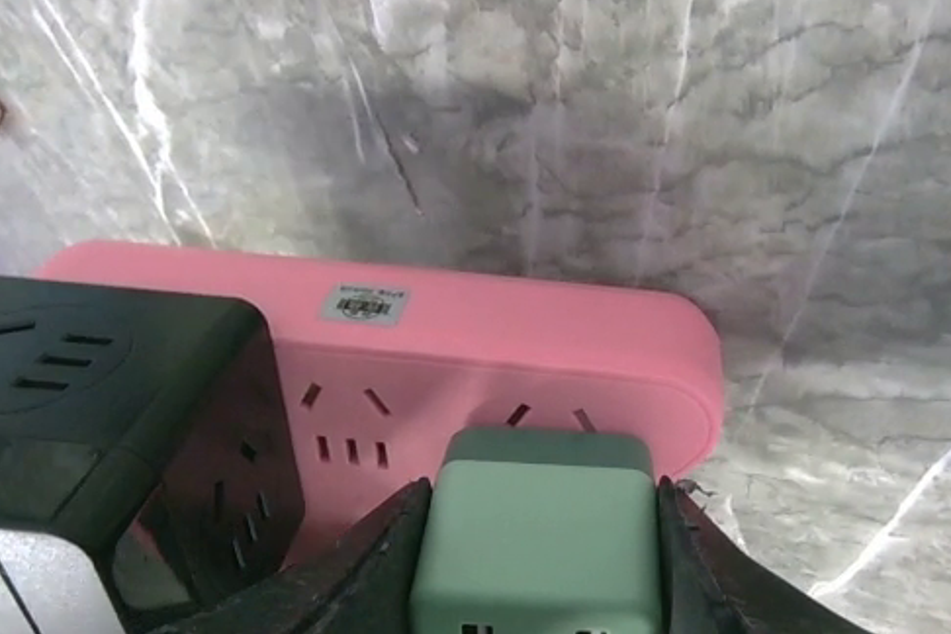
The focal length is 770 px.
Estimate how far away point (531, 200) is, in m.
0.174
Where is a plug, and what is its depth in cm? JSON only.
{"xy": [537, 588], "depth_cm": 11.9}
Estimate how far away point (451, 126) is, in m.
0.171
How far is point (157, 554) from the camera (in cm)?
11.4
